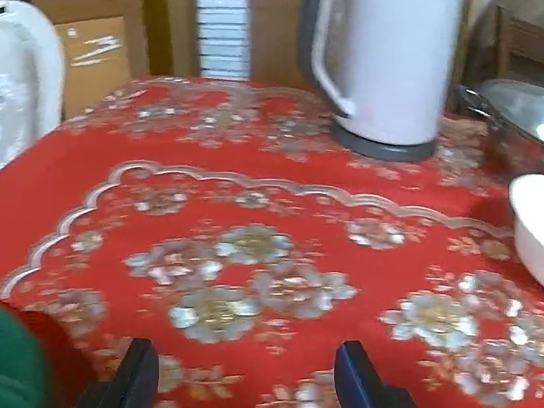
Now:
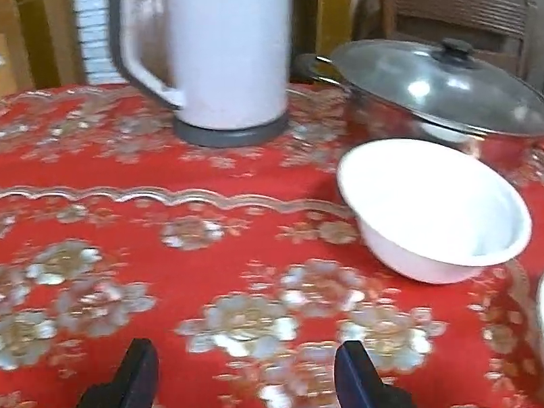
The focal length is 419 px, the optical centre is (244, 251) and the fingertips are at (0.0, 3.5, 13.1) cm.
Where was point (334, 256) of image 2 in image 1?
[496, 269]
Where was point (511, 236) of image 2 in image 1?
out of view
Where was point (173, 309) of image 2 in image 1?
[372, 300]
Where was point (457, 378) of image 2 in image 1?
out of view
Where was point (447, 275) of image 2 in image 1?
out of view
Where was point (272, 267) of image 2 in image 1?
[450, 272]
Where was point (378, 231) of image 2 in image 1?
out of view
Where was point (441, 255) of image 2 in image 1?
out of view
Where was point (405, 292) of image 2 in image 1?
out of view
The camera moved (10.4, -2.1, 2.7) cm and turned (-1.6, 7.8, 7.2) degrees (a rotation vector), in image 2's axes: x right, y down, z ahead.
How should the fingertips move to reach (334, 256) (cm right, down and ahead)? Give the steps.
In image 1: (496, 269)
Lens distortion: too large to triangulate
Depth by eye ≈ 31.2 cm
Right of the camera = (x − centre x) × depth ÷ focal length = (334 − 244) × 31.2 ÷ 419 = 6.7 cm
Down from the camera = (y − centre y) × depth ÷ focal length = (256 − 251) × 31.2 ÷ 419 = 0.4 cm
Offset = (right, down, depth) − fingertips = (6.7, 0.4, 31.2) − (0.0, 3.5, 13.1) = (6.7, -3.1, 18.1) cm
Between the fingers? no
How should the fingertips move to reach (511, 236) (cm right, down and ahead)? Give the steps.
In image 1: out of view, so can't triangulate
Depth by eye ≈ 26.0 cm
Right of the camera ≈ 19.5 cm
Down from the camera ≈ -1.1 cm
Offset = (right, down, depth) − fingertips = (19.5, -1.1, 26.0) − (0.0, 3.5, 13.1) = (19.5, -4.6, 12.9) cm
Between the fingers? no
